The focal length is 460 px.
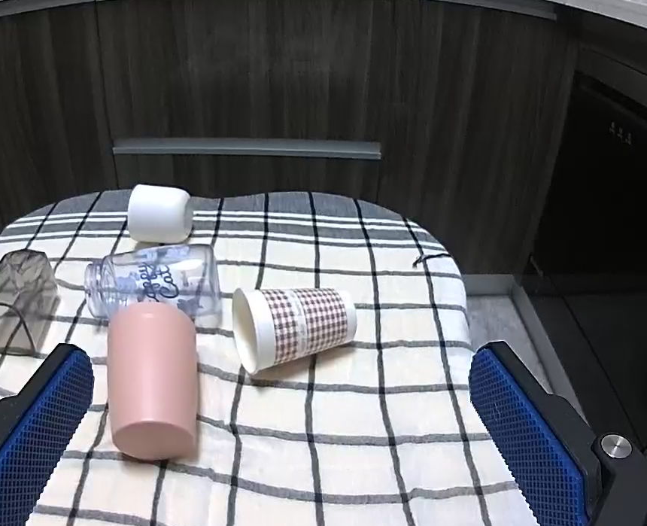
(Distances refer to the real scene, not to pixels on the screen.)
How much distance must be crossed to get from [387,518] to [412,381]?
13.3cm

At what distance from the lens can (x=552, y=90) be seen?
0.877 meters

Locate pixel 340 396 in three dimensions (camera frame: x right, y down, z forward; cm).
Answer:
(1.5, 11.2, 37.7)

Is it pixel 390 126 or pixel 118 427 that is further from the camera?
pixel 390 126

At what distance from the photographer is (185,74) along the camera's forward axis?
2.792ft

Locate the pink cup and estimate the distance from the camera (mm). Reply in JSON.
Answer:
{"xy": [154, 387], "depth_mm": 297}

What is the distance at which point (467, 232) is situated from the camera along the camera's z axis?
109.4 centimetres

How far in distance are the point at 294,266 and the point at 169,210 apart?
0.155m

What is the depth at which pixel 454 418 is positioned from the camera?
360 mm

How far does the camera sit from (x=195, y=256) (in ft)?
1.342

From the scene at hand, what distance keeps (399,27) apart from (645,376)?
30.58 inches

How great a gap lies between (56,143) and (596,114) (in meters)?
1.169

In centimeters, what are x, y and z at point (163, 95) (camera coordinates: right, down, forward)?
(-32.9, -34.5, 87.4)

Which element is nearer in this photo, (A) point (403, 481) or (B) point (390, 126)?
(A) point (403, 481)

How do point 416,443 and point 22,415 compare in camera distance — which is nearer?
point 22,415

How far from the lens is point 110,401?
11.73 inches

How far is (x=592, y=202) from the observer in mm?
804

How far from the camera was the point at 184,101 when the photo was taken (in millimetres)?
886

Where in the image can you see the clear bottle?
(158, 282)
